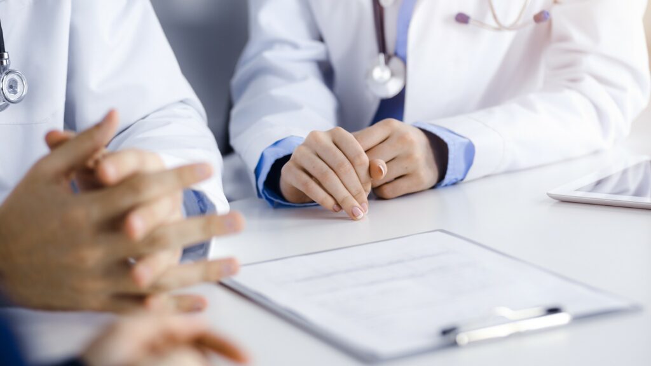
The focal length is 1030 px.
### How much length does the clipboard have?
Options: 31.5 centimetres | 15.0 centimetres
31.5 centimetres

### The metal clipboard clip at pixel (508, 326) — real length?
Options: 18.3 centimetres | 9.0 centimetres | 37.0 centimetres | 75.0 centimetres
9.0 centimetres

